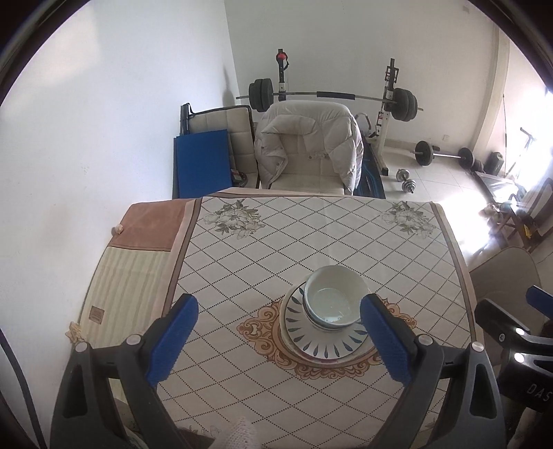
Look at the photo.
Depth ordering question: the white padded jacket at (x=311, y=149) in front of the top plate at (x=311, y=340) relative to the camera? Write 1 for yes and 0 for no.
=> 0
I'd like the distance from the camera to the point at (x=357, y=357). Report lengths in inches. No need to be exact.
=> 15 in
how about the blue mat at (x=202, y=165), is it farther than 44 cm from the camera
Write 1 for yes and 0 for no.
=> 1
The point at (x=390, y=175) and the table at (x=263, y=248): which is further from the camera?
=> The point at (x=390, y=175)
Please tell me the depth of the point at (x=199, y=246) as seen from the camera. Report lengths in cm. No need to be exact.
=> 58 cm
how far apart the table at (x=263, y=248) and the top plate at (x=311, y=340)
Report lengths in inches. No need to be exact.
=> 10 in
